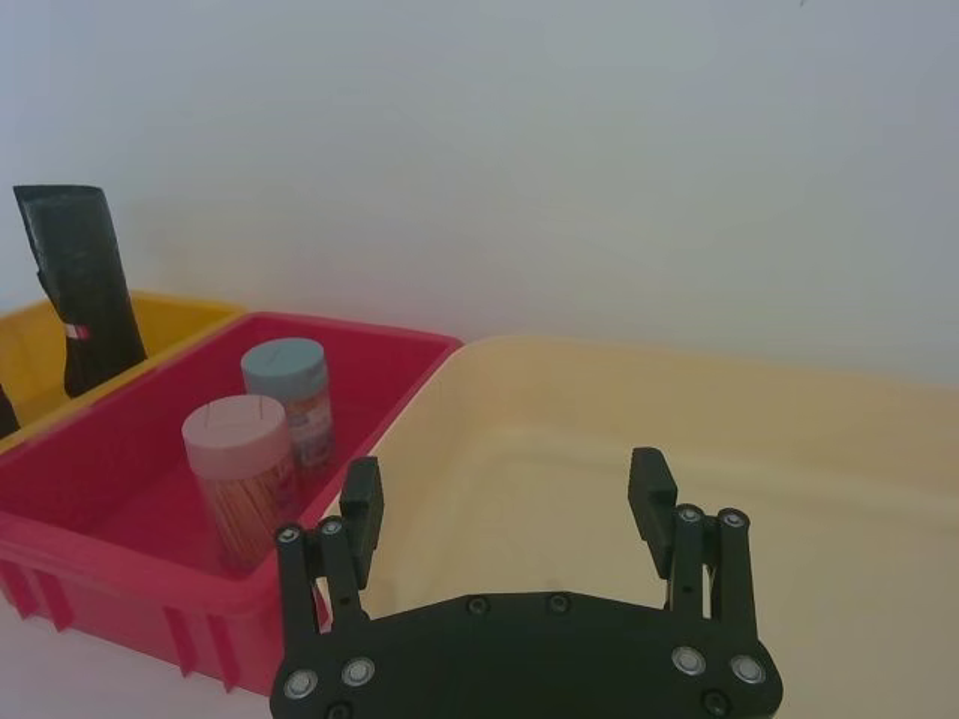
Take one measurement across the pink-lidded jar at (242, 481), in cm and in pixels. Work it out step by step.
Physical span ≈ 4.4 cm
Endpoints: (202, 490), (294, 470)
Apparent span = √((294 - 202)² + (490 - 470)²) = 94 px
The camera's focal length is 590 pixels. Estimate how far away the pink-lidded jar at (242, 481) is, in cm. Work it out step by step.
Depth = focal length × physical span / apparent span = 590 × 4.4 / 94 = 27.6 cm
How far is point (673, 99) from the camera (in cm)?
34.6
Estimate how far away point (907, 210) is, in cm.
33.4
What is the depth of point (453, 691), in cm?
10.1
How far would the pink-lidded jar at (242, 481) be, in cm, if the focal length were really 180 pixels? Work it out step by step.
Depth = focal length × physical span / apparent span = 180 × 4.4 / 94 = 8.4 cm
